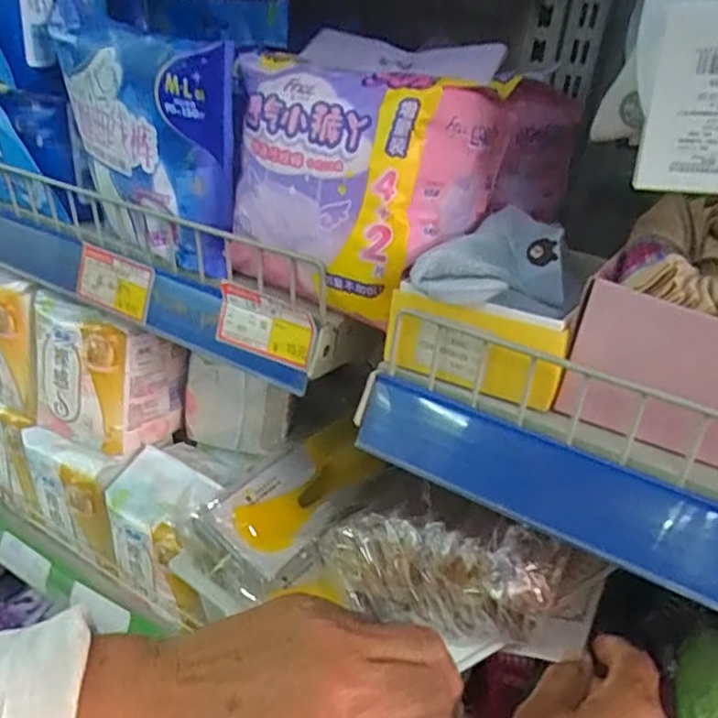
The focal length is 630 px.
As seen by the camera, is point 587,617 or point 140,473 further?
point 140,473

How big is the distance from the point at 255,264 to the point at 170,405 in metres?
0.199

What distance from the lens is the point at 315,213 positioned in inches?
13.43

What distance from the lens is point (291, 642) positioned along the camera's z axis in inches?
9.94

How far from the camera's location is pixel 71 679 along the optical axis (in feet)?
0.790

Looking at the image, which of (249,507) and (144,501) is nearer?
(249,507)

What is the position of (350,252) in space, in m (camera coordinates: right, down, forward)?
(-0.005, -0.058, 0.341)

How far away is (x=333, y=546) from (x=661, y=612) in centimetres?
22.3

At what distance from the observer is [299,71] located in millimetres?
355

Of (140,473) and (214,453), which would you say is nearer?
(140,473)

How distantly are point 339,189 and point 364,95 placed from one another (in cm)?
4.9

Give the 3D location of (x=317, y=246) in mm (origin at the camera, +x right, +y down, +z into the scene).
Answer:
(-23, -63, 351)

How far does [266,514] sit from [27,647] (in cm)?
20.5

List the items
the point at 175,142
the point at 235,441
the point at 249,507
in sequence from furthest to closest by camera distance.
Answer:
1. the point at 235,441
2. the point at 249,507
3. the point at 175,142

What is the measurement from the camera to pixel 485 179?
38.1 cm

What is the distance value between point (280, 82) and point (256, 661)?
0.289m

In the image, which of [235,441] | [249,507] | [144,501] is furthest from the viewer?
[235,441]

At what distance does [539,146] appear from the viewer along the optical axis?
45.8cm

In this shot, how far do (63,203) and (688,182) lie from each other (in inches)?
16.61

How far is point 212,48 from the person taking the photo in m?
0.341

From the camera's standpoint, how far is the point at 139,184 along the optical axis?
1.324 feet

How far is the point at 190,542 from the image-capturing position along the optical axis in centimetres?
44.9

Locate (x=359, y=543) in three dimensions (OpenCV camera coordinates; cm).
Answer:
(0.0, 12.5, 42.5)
